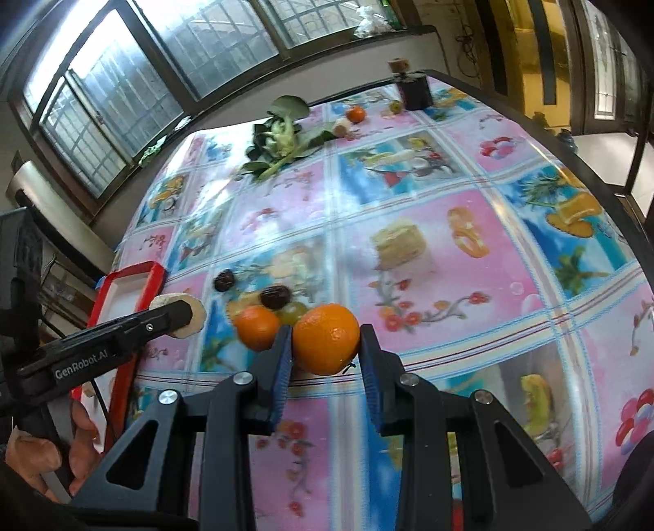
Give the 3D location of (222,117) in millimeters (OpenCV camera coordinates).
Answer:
(-539, -808, 1082)

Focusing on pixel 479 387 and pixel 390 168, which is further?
pixel 390 168

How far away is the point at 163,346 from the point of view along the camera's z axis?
238 millimetres

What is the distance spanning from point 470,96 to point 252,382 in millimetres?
471

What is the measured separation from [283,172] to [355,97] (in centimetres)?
29.7

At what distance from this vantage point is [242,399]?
0.225 feet

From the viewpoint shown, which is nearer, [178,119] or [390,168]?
[390,168]

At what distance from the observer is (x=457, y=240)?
0.171 metres

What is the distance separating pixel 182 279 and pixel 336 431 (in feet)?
0.890

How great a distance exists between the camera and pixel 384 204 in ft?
0.742

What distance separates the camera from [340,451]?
0.396 feet

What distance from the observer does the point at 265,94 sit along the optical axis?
102.0 cm

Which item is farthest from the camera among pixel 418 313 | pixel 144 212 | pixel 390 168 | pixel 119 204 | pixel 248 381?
pixel 119 204

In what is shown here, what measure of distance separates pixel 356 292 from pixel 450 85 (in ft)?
1.502

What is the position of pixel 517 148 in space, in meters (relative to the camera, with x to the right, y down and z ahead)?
(0.210, -0.131, 0.188)

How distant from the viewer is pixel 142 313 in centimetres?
12.3

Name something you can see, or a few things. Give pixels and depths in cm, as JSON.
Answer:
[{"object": "orange", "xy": [327, 338], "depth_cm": 10.5}, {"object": "red-rimmed tray", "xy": [153, 282], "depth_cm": 28.5}, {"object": "fruit-print tablecloth", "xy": [470, 266], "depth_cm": 15.5}]

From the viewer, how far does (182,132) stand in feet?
3.638
